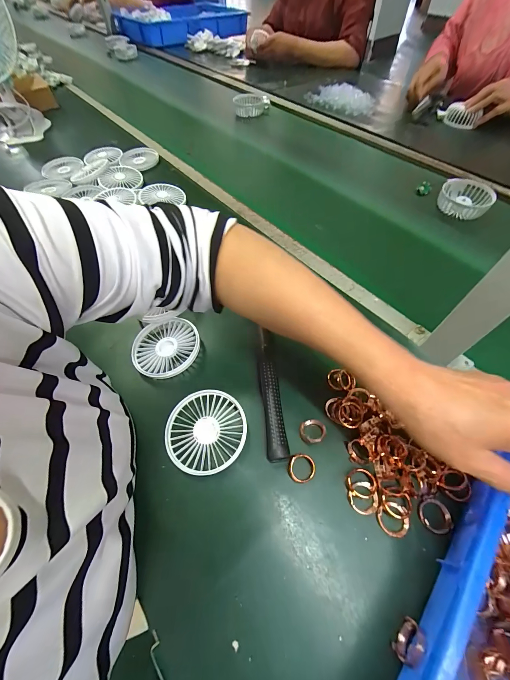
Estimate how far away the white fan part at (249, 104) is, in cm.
86.2
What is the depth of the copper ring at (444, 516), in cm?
26.4
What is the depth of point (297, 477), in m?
0.284
